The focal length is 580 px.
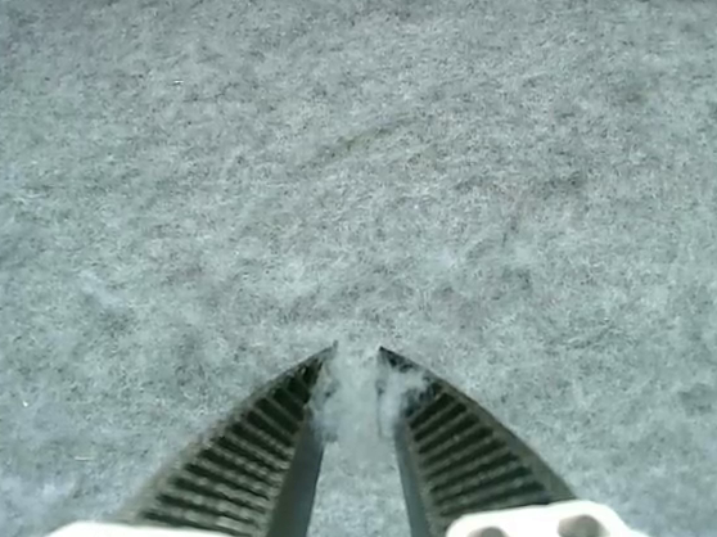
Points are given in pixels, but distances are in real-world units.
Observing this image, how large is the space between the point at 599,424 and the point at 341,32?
0.169 meters

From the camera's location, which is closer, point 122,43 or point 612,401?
point 612,401

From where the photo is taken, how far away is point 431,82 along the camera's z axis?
0.214 metres

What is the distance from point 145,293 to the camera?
0.185 m

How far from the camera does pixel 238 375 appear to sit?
171 millimetres

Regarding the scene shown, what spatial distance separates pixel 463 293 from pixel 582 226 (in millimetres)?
45

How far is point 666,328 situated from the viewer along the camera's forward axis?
0.549ft

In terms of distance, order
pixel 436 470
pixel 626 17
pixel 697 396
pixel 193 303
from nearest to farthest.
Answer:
1. pixel 436 470
2. pixel 697 396
3. pixel 193 303
4. pixel 626 17

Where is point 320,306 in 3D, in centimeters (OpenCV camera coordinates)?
(-1.2, 1.2, 17.8)

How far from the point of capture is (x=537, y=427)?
15.8cm

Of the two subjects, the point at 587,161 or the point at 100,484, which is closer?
the point at 100,484

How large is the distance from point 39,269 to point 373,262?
0.109m

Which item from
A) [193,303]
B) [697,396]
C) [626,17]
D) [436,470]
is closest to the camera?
[436,470]

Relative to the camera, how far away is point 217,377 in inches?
6.73

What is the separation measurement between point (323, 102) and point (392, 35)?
4.1 cm

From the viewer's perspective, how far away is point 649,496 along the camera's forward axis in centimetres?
14.8

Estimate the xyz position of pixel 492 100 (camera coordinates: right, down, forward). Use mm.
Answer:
(48, -60, 208)

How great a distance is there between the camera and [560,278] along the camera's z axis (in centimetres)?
17.6

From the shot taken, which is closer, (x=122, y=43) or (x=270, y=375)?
(x=270, y=375)

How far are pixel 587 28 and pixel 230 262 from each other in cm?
15.9

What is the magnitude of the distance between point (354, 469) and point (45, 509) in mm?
84

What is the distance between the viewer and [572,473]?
0.153 m

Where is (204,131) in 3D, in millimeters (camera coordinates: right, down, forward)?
(-55, -49, 212)
